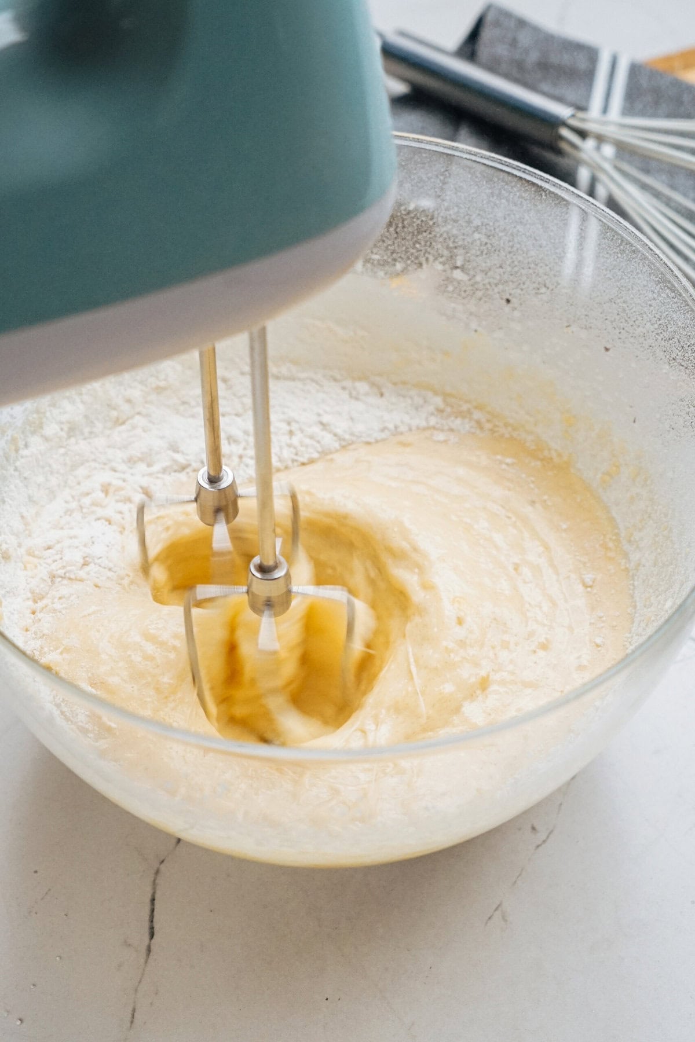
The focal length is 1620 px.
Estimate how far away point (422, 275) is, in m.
0.673
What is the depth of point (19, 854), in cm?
54.6
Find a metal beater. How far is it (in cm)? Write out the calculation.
Position in the image: (223, 507)
Opposite edges: (251, 333), (270, 692)
Size in the image = sqrt((270 - 251)^2 + (692 - 333)^2) = 360 px
Actual size ≈ 12.0 cm
Depth = focal length * actual size / size in the image = 1620 * 12.0 / 360 = 54.0 cm
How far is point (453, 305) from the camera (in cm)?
67.5
